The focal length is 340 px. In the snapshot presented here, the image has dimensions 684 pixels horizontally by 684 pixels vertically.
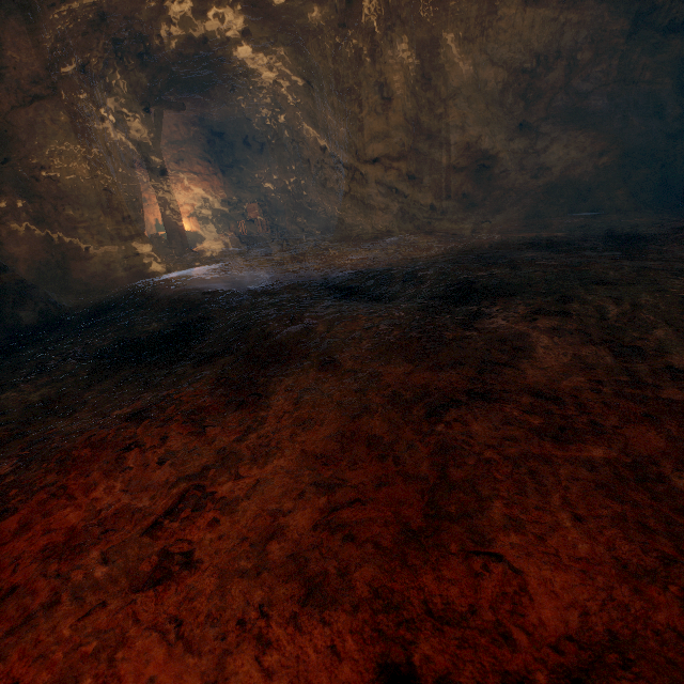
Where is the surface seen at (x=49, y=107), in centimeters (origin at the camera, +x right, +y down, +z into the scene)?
(-467, -375, 546)

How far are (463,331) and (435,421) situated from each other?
3.00 ft

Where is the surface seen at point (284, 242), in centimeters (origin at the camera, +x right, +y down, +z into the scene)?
(-164, -287, 984)

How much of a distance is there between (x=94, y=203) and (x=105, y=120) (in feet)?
8.10

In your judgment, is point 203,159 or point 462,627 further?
point 203,159

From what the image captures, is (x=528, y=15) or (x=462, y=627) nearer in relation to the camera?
(x=462, y=627)

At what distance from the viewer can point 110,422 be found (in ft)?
5.84

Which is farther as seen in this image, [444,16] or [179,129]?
[179,129]

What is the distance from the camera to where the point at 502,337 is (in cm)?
201

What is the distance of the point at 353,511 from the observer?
1.10 metres

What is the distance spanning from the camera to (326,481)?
1.22 metres

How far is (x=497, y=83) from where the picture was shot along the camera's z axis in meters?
8.13

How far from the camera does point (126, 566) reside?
1.04 metres

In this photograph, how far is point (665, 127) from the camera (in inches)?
315

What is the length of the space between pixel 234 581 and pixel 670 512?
1.23m

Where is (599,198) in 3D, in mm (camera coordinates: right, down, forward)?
(5472, -3060, 7281)

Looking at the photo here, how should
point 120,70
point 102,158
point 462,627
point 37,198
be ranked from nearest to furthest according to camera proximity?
1. point 462,627
2. point 37,198
3. point 102,158
4. point 120,70

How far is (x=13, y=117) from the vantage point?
5.30 meters

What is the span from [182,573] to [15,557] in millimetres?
572

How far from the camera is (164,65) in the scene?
26.7ft

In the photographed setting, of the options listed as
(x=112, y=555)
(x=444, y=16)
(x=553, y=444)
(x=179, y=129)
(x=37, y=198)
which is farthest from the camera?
(x=179, y=129)

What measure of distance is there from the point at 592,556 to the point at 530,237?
526 cm

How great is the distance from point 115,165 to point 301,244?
175 inches
